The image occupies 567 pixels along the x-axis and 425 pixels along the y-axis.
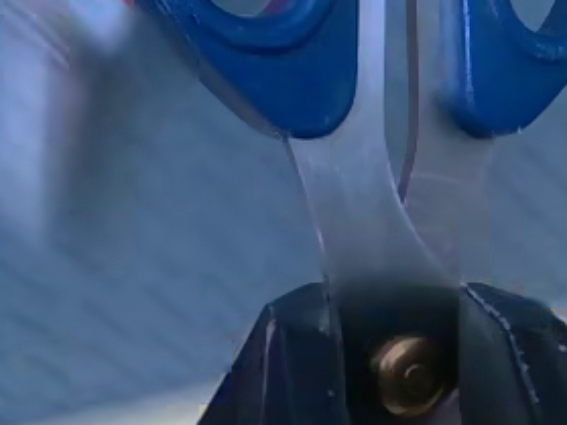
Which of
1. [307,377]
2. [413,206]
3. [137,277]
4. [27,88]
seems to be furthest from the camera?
[137,277]

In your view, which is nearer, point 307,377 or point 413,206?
point 307,377

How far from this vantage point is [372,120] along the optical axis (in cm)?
9.2

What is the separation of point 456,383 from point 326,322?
2.1cm

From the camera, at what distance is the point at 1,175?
270mm

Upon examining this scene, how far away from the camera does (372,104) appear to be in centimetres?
9.2

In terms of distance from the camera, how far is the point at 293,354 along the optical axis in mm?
80

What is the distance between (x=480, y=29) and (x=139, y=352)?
26.1 cm

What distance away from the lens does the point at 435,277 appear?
97mm

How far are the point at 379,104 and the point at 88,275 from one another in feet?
0.748

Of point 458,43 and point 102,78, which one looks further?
point 102,78

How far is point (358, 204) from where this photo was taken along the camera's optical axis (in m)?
0.094

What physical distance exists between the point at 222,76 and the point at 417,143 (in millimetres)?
25

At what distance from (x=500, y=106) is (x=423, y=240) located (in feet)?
0.060

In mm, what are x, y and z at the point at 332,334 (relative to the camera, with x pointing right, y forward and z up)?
(5, 84, -13)

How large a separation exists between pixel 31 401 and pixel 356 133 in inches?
10.92

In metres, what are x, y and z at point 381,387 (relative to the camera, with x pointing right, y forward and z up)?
(0.012, 0.094, -0.021)

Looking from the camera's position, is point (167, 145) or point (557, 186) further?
point (557, 186)

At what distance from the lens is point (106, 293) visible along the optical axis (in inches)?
12.11

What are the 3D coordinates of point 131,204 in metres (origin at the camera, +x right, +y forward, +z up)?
(-0.053, 0.287, 0.003)

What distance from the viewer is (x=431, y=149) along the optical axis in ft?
0.314

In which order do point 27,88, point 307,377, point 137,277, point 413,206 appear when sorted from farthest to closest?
1. point 137,277
2. point 27,88
3. point 413,206
4. point 307,377

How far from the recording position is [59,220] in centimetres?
28.5
